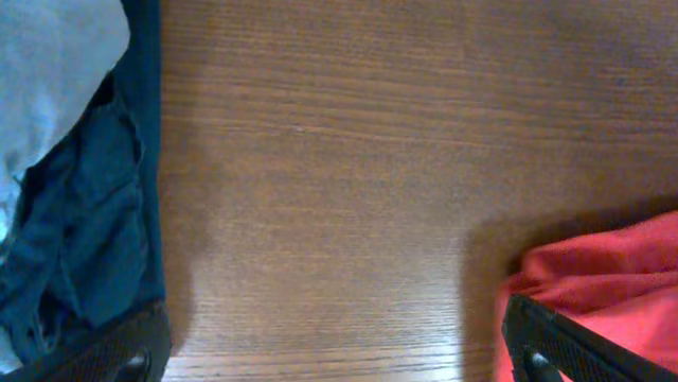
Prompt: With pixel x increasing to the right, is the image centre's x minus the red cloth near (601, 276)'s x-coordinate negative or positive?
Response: negative

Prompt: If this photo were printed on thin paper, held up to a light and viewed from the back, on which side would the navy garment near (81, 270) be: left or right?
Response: right

